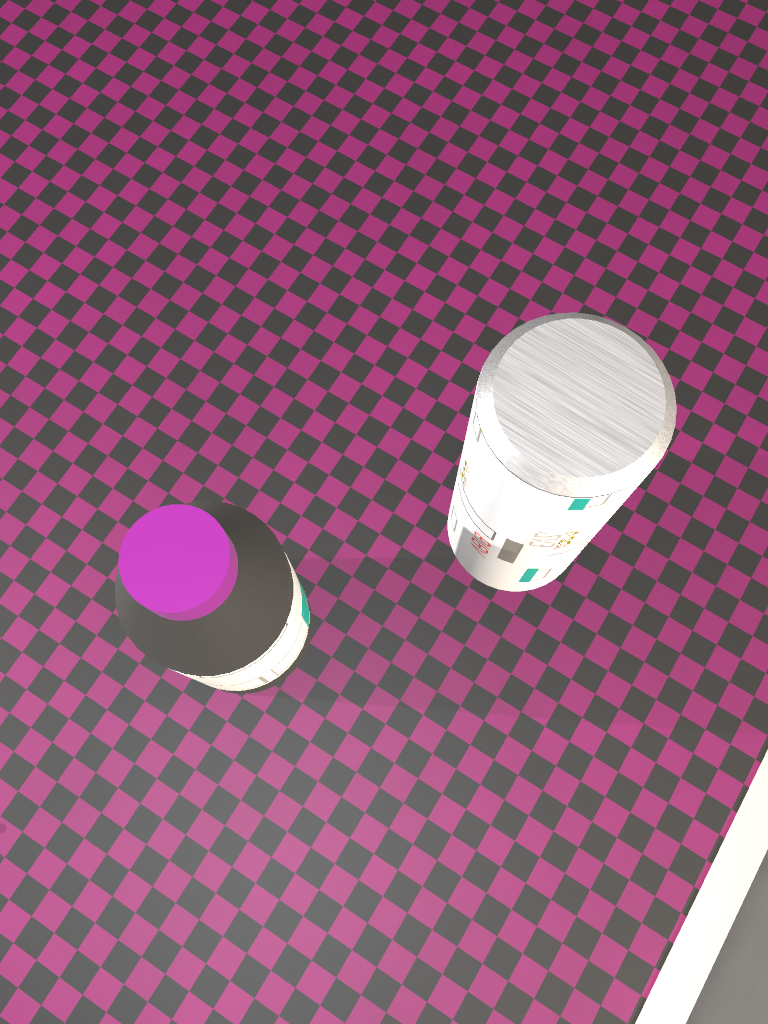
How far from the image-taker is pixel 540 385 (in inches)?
8.97

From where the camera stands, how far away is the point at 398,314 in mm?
384

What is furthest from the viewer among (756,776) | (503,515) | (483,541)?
(756,776)

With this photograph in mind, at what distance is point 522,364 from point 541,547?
6.9cm

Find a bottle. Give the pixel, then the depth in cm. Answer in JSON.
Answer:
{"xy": [212, 596], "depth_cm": 23.1}

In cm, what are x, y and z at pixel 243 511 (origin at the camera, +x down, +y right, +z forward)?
(0.0, -4.4, 27.3)

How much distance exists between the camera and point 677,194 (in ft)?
1.310

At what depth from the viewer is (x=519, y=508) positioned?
245 millimetres

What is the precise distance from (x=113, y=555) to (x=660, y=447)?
0.226m

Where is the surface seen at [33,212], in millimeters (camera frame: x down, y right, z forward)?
(-138, -161, 400)

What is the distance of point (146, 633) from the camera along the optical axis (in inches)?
10.02

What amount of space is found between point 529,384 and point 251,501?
0.539 feet

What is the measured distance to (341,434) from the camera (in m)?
0.368

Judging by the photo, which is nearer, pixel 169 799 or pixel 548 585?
pixel 169 799

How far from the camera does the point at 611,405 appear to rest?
8.90 inches

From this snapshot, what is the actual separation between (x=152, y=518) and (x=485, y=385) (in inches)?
3.81

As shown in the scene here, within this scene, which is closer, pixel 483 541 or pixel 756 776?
pixel 483 541

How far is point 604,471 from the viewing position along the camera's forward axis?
8.70 inches
